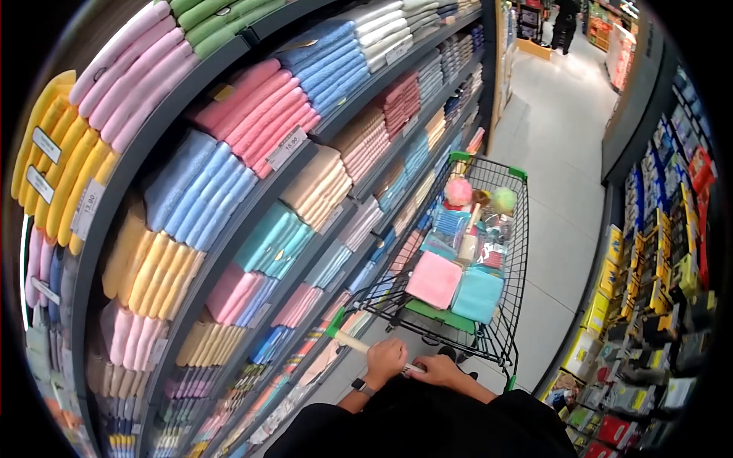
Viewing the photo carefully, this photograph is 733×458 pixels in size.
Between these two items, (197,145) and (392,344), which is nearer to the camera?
(197,145)

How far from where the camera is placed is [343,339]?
590mm

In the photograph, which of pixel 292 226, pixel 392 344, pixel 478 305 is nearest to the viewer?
pixel 392 344

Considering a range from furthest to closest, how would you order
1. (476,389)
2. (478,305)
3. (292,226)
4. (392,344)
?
(478,305) > (292,226) > (392,344) > (476,389)

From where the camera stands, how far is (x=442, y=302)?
842mm

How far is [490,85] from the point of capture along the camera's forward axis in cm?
117.9

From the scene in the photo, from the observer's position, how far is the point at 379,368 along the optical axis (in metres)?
0.496

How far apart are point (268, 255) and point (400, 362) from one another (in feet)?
1.394

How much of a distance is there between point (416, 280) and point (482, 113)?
4.379 ft

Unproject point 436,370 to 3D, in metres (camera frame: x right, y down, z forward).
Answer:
(0.166, 0.305, 0.461)

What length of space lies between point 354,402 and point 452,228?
784 millimetres

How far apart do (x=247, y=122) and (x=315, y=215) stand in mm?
340

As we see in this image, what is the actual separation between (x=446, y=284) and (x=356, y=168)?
536 mm

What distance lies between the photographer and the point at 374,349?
529mm

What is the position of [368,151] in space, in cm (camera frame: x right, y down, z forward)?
(1.3, -26.5, 69.4)

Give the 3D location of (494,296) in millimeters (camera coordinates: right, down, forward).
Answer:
(497, 226, 781)

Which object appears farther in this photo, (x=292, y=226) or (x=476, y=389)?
(x=292, y=226)

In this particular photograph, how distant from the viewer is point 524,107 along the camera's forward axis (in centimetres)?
176.2

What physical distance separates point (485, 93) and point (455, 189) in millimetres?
917

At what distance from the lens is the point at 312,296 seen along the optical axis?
0.882 meters

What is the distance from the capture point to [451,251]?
94.8 centimetres

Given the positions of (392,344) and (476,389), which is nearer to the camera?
(476,389)

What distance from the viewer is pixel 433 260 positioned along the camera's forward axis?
0.886 meters
